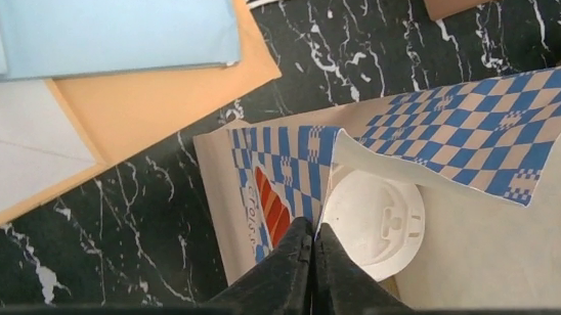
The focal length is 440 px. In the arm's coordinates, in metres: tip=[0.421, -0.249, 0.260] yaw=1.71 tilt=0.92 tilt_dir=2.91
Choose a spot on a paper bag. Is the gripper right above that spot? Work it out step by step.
Paper bag: pixel (512, 147)
Where the gripper would land: (267, 209)
Error right in the picture ≈ 0.083 m
Error up in the picture ≈ 0.027 m
Picture right, in the arm's axes = (cos(yaw), sin(yaw)) = (cos(1.71), sin(1.71)) = (-0.139, 0.990)
Picture up, in the arm's axes = (-sin(yaw), cos(yaw)) = (-0.990, -0.139)
Move = error right × picture right + error up × picture up = 0.083 × (-0.139, 0.990) + 0.027 × (-0.990, -0.139) = (-0.038, 0.078) m
Target = tip + move = (0.421, -0.249) + (-0.038, 0.078) = (0.383, -0.171) m
Length of the move = √((-0.038)² + 0.078²) = 0.087 m
Lined up (within 0.02 m)? 0.087 ≥ 0.02, so no
